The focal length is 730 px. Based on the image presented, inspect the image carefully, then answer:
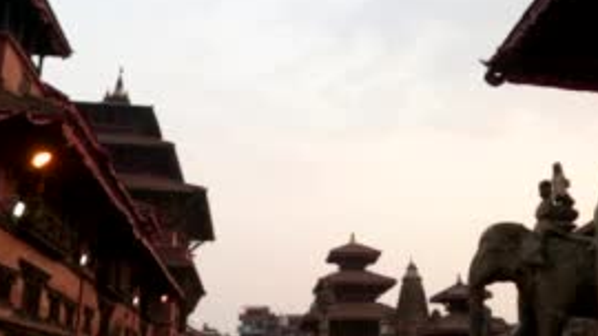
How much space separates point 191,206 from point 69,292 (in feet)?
67.0

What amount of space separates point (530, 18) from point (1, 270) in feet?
40.4

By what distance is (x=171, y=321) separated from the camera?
4072 cm

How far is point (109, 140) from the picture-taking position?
4089cm

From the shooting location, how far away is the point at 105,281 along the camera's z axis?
25.8m

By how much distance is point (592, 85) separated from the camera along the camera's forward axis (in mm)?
9231

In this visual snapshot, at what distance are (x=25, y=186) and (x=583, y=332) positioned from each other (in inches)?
504

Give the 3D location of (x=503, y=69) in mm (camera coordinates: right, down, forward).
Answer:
(2498, -1194, 8759)

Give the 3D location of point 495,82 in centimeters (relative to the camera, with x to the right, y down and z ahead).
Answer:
(245, -106, 897)

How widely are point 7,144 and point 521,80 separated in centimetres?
1090

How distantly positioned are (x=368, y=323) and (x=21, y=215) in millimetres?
33733

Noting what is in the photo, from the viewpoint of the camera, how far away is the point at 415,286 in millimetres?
42615

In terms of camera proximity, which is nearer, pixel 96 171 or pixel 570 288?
pixel 570 288

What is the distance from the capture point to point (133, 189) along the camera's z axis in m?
39.5

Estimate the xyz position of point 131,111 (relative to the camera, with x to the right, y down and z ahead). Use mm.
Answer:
(-9346, -3119, 43279)

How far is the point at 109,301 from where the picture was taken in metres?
26.5

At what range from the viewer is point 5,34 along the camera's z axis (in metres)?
19.3

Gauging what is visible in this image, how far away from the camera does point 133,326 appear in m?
32.4

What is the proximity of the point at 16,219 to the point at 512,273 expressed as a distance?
41.2ft
